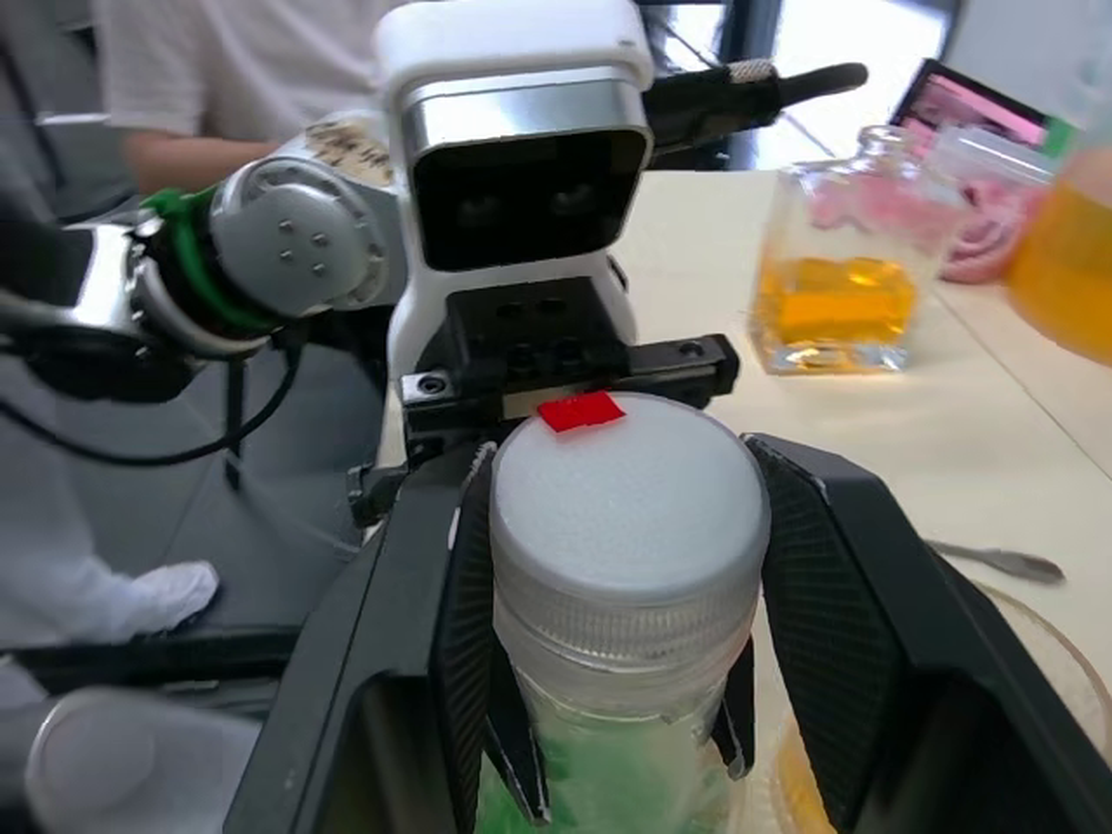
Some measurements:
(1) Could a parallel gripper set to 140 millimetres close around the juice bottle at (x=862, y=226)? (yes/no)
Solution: yes
